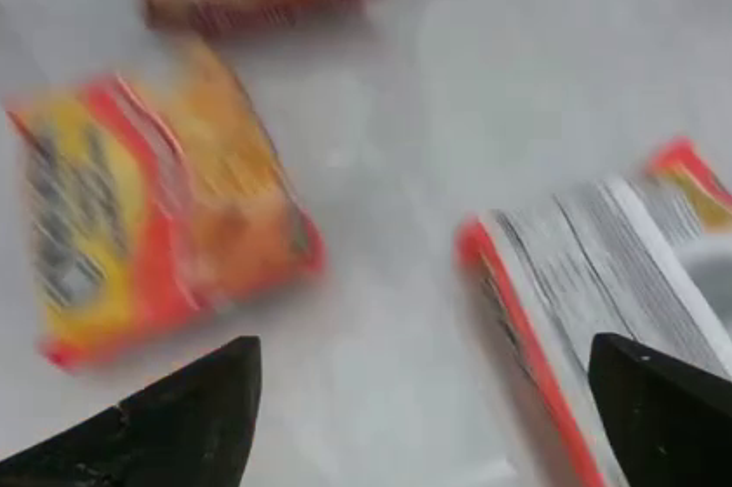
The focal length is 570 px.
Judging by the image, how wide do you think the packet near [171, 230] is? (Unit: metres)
about 0.105 metres
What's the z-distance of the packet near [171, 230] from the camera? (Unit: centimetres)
about 22.7 centimetres
